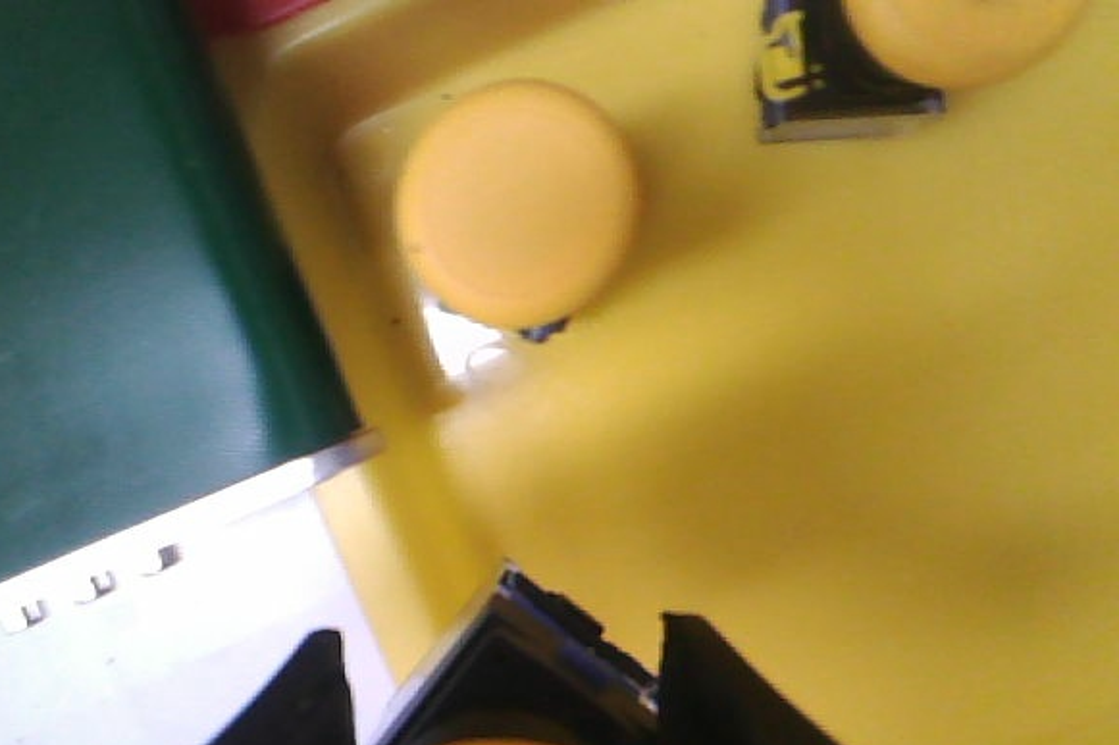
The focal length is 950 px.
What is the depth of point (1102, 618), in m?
0.225
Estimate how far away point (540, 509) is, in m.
0.232
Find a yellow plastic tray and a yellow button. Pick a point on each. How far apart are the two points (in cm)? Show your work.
Yellow plastic tray: at (825, 432), depth ≈ 22.4 cm
Yellow button: at (517, 193), depth ≈ 14.8 cm
Offset in the image plane ≈ 8.3 cm
Depth offset = 22.4 − 14.8 = 7.6 cm
Distance = √(offset in the image plane² + depth offset²) = √(8.3² + 7.6²) = 11.3 cm
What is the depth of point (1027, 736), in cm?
22.9
